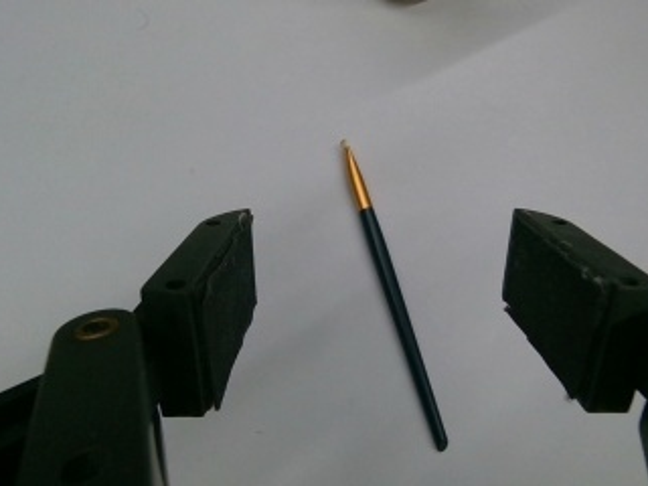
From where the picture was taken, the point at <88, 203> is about 0.201 m away.
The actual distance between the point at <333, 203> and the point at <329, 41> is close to 0.108 m.
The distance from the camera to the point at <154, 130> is 0.220 m.
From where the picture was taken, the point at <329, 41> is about 0.254 m away.
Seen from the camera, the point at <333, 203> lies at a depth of 0.211 m.
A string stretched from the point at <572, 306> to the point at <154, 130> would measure 0.203 m.
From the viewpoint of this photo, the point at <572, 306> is 0.078 m away.
